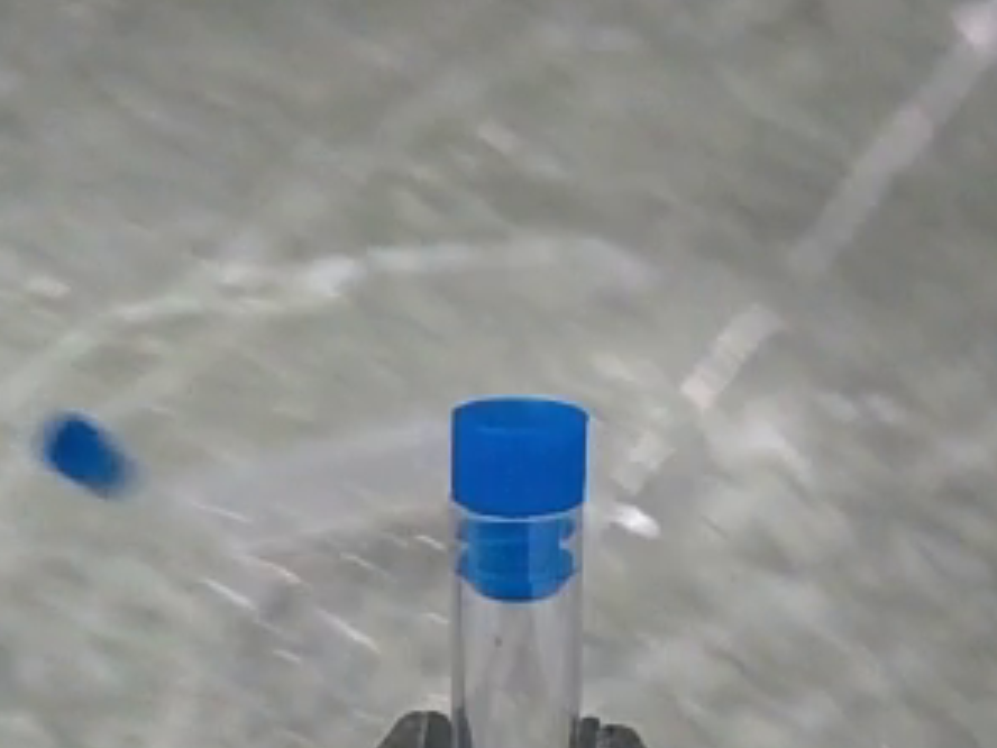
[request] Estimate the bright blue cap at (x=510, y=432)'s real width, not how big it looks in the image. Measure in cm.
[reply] 1.2 cm.
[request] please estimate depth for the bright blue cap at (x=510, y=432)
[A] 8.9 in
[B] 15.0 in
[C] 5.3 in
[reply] [C] 5.3 in
